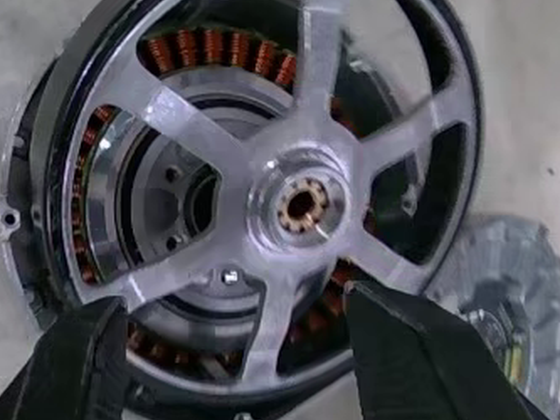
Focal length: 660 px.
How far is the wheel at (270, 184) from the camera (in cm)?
11.4
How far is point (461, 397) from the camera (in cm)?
6.7
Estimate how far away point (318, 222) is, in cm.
11.4
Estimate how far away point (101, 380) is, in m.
0.074
